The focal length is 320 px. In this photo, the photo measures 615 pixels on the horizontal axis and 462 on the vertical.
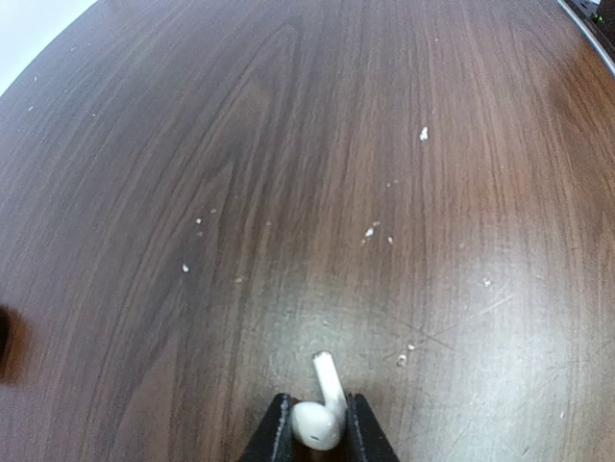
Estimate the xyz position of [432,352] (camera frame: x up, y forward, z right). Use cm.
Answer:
(-3.8, 10.2, 4.0)

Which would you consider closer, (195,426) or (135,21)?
(195,426)

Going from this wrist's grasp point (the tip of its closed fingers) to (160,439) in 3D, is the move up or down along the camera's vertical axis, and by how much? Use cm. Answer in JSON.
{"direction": "down", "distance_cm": 2.0}

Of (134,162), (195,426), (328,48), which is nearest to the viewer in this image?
(195,426)

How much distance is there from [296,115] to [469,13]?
0.197 metres

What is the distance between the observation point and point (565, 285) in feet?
0.347

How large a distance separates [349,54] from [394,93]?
0.049 meters

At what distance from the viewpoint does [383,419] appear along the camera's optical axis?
0.308 feet

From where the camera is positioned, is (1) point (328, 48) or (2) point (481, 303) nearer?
(2) point (481, 303)

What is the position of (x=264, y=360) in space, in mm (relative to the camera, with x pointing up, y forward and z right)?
(-41, 106, -18)

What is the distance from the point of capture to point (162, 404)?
0.330 feet

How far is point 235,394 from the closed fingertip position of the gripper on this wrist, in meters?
0.030

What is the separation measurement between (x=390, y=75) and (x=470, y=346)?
15.0cm

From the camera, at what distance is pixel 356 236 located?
4.90 inches

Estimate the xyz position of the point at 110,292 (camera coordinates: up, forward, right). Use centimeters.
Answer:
(-2.3, 12.3, -9.2)

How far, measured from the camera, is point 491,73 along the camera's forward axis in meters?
0.166

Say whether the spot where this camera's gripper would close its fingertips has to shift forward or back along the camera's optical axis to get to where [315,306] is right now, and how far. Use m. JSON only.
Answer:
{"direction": "forward", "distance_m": 0.021}

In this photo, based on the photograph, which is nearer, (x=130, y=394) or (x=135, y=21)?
(x=130, y=394)

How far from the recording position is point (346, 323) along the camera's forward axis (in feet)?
0.360

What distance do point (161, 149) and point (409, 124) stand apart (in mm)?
131

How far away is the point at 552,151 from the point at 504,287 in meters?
0.088

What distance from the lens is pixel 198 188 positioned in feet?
0.468

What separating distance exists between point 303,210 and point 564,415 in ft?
0.438

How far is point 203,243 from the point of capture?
12.9cm

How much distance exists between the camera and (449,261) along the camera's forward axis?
11.6 cm

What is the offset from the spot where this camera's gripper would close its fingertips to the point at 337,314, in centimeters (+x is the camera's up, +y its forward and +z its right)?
(2.7, 1.9, 0.7)

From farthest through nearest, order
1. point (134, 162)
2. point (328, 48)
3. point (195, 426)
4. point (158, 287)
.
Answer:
point (328, 48) → point (134, 162) → point (158, 287) → point (195, 426)
